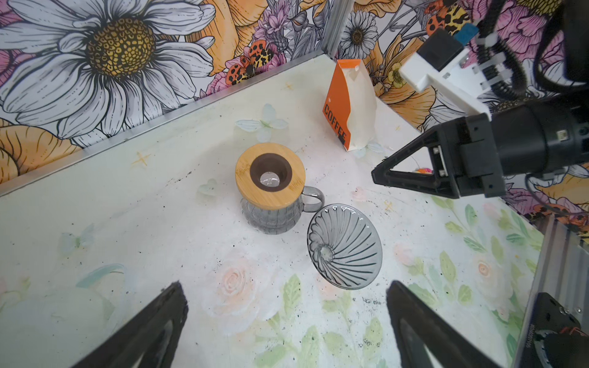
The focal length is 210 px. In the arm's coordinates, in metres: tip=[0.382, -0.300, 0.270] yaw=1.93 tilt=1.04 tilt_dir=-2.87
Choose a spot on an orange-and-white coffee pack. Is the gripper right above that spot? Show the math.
Orange-and-white coffee pack: pixel (350, 101)
Where the gripper would land: (259, 312)
Gap right in the image ≈ 0.155 m
Gap up in the image ≈ 0.330 m
Image right, in the arm's axes = (cos(yaw), sin(yaw)) = (cos(1.93), sin(1.93)) = (-0.352, 0.936)
Image up, in the arm's axes = (-sin(yaw), cos(yaw)) = (-0.936, -0.352)
Move = gap right × image right + gap up × image up = 0.155 × (-0.352, 0.936) + 0.330 × (-0.936, -0.352) = (-0.363, 0.029) m
Goal = tip + move = (0.382, -0.300) + (-0.363, 0.029) = (0.019, -0.271) m
Length of the move = √((-0.363)² + 0.029²) = 0.364 m
Lined up (within 0.02 m)? 0.364 ≥ 0.02, so no
